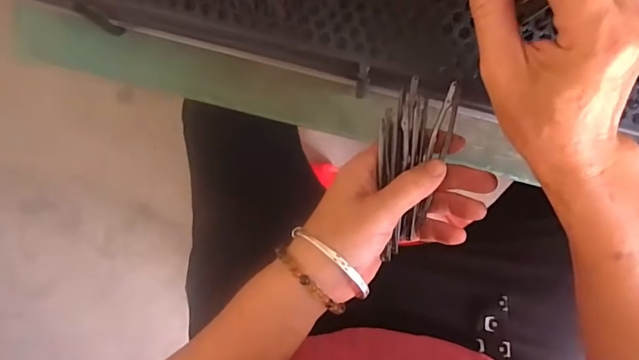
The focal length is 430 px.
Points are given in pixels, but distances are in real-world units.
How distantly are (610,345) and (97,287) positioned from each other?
1107 mm

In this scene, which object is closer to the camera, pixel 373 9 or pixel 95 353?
pixel 373 9

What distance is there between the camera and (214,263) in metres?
0.502

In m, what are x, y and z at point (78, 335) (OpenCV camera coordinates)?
(-0.606, 0.391, 1.092)

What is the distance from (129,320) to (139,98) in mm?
549

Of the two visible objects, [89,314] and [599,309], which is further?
[89,314]

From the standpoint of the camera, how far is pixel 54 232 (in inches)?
40.91

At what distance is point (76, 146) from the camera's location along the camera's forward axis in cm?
98.1

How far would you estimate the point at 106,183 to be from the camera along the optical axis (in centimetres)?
100.4

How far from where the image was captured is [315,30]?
0.291m

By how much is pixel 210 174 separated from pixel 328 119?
0.663ft

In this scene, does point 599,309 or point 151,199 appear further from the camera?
point 151,199

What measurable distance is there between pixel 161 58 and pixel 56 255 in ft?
2.954

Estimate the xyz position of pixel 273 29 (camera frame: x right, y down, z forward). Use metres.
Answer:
(-0.031, -0.103, 0.297)

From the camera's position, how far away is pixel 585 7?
175 mm

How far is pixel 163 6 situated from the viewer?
0.296 metres

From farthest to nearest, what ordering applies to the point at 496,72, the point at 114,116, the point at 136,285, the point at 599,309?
the point at 136,285
the point at 114,116
the point at 599,309
the point at 496,72

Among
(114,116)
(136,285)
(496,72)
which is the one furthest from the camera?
(136,285)

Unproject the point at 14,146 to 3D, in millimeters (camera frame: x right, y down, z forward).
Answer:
(-682, -76, 970)

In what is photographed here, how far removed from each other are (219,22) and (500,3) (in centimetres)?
18.1

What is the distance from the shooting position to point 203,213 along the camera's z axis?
502mm

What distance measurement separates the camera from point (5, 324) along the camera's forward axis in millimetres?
1069

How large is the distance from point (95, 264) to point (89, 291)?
73mm
